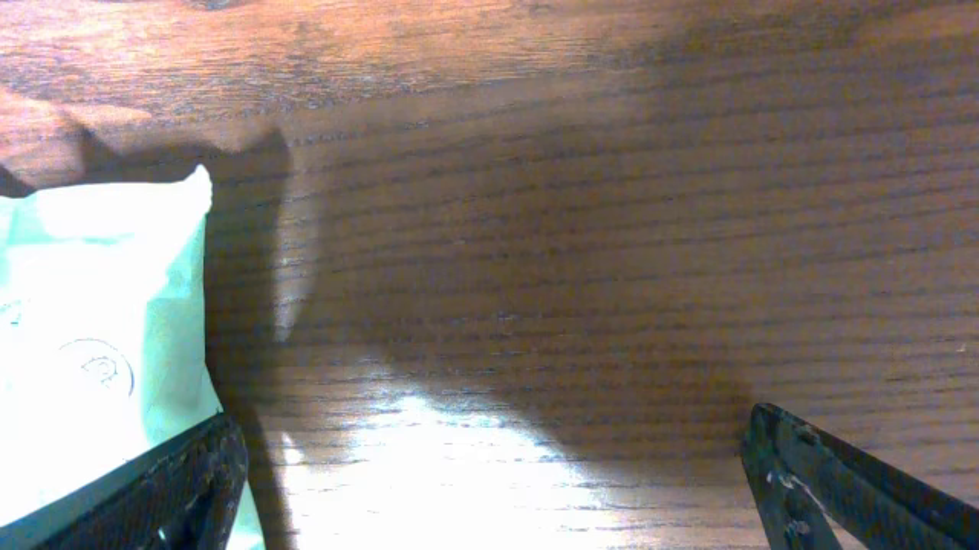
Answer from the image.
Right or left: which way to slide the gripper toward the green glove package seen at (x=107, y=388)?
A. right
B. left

B. left

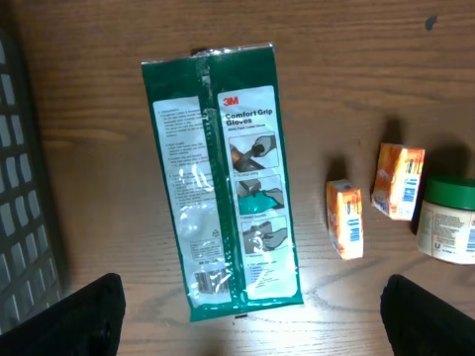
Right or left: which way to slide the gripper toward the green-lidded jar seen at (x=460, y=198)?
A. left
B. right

B. right

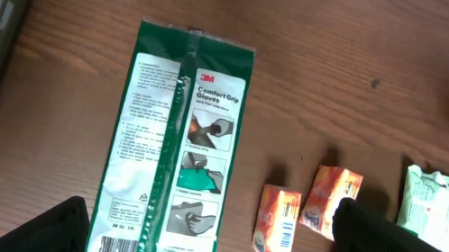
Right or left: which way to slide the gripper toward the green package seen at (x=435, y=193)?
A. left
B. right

B. right

